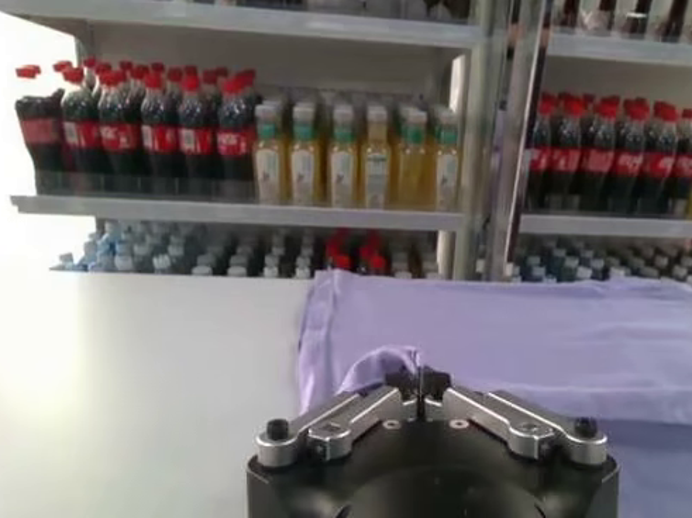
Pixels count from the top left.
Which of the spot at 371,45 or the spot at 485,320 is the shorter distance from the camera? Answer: Between the spot at 371,45 and the spot at 485,320, the lens is nearest to the spot at 485,320.
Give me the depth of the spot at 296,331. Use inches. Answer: The distance between the camera and the spot at 296,331 comes out to 14.1 inches.
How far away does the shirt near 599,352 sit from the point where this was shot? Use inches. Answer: The z-distance from the camera to the shirt near 599,352 is 13.3 inches.
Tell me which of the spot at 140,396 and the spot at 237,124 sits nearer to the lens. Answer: Checking the spot at 140,396 against the spot at 237,124, the one with less depth is the spot at 140,396.
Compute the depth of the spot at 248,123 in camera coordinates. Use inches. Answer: The photo places the spot at 248,123 at a depth of 36.6 inches.
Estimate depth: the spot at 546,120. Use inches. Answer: The depth at the spot at 546,120 is 36.2 inches.
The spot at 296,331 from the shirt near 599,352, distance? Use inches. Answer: In the real scene, the spot at 296,331 and the shirt near 599,352 are separated by 9.2 inches, point to point.
